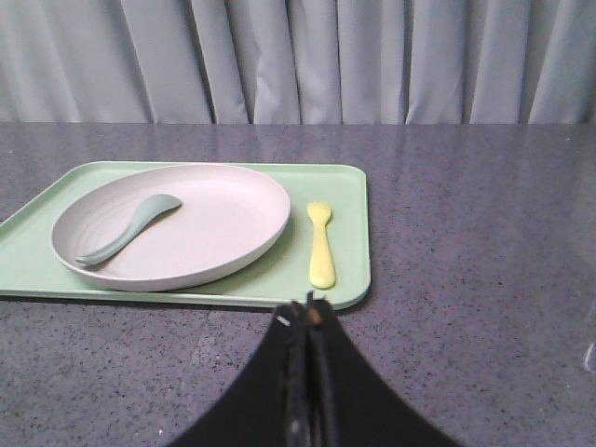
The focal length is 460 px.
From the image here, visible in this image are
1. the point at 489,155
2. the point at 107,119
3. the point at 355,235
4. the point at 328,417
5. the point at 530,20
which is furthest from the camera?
the point at 107,119

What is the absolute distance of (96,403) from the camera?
0.298m

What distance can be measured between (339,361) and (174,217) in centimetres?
42.9

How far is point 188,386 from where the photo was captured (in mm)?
306

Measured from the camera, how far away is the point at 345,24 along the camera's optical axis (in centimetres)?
70.0

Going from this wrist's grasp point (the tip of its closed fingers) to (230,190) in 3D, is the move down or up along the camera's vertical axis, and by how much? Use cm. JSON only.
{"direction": "up", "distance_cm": 5.8}

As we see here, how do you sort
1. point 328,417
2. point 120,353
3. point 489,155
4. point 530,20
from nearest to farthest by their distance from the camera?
point 328,417 < point 120,353 < point 489,155 < point 530,20

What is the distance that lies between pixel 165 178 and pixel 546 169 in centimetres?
46.5

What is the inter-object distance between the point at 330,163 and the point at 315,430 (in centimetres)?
54.2

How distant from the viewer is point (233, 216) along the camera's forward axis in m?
0.490

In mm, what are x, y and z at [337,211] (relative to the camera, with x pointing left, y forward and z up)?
(-46, 494, 1)

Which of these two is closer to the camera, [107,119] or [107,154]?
[107,154]

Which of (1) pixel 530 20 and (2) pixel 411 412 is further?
(1) pixel 530 20

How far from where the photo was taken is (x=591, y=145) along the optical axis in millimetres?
637

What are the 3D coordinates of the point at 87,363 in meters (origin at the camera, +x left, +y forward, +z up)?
(0.147, 0.328, -0.107)

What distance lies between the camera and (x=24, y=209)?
51.1cm

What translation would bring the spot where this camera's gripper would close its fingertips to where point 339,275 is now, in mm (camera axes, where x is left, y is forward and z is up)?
(-36, 283, -22)

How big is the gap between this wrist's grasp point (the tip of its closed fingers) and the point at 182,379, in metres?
0.225

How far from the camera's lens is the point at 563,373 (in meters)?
0.303

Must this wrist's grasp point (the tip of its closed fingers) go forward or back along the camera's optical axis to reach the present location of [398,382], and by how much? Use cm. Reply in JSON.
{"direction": "forward", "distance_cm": 18.6}

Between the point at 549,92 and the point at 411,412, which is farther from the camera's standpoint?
the point at 549,92

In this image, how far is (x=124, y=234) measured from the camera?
45.4 cm

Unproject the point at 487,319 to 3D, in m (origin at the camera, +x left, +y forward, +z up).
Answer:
(-0.146, 0.350, -0.081)

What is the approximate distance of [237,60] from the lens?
75.7 cm

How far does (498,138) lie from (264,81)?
37.3 centimetres

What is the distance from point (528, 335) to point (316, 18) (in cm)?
54.8

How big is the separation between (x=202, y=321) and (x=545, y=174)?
17.63 inches
